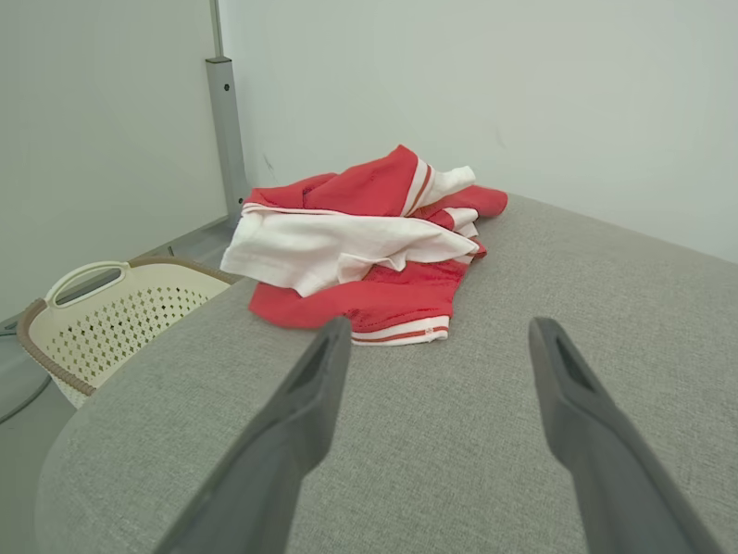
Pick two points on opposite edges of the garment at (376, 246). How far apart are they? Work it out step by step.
True size ≈ 15.4 cm
Edges: (244, 205), (464, 274)
Apparent size = √((464 - 244)² + (274 - 205)²) = 231 px
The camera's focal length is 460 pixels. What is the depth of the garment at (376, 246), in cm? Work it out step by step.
Depth = focal length · true size / apparent size = 460 · 15.4 / 231 = 30.7 cm
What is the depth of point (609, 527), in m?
0.068
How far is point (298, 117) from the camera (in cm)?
80.5
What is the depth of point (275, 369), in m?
0.281
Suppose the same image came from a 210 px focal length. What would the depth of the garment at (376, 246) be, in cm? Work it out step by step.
Depth = focal length · true size / apparent size = 210 · 15.4 / 231 = 14.0 cm
